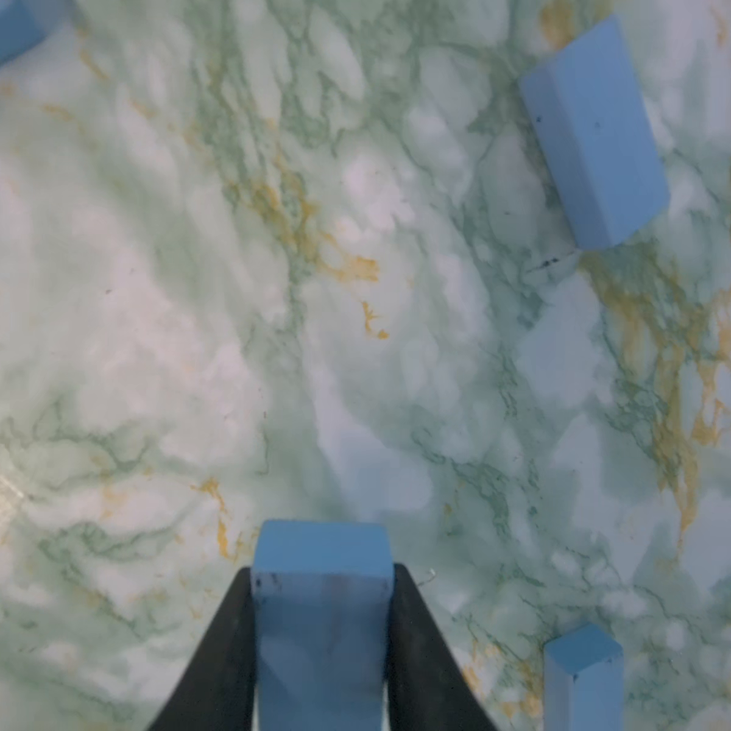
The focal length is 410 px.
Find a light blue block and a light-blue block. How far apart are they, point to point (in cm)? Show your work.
Light blue block: at (585, 656), depth: about 17.2 cm
Light-blue block: at (581, 92), depth: about 12.8 cm
Difference in the image plane: about 19.7 cm
Depth difference = 17.2 - 12.8 = 4.4 cm
Straight-line distance = sqrt(difference in the image plane^2 + depth difference^2) = sqrt(19.7^2 + 4.4^2) = 20.2 cm
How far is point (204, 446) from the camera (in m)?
0.13
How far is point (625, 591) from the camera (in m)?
0.19
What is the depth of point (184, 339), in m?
0.12
